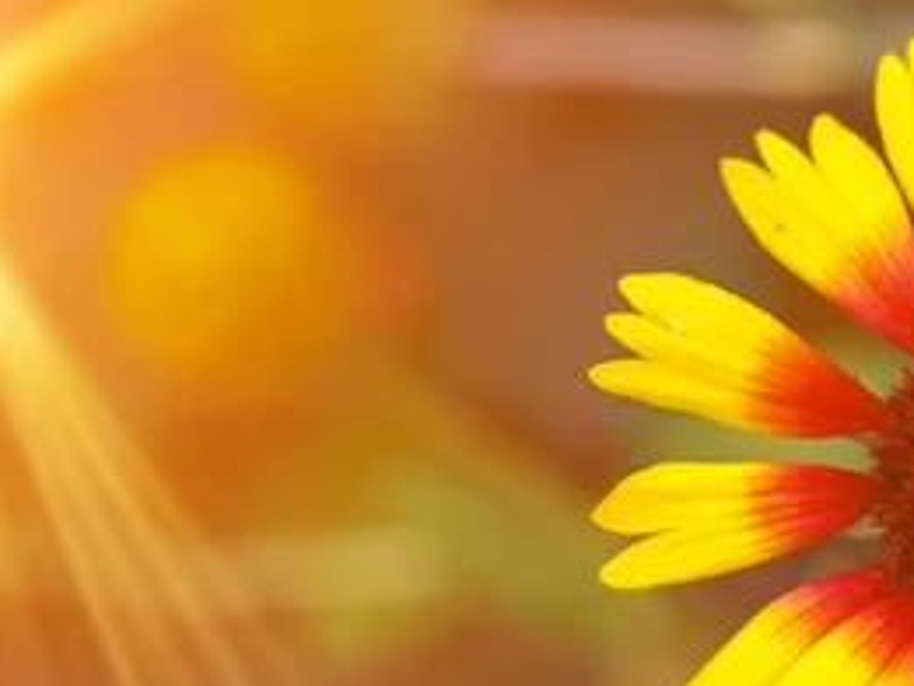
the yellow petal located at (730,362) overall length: 0.020 m
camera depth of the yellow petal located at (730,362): 0.223 m
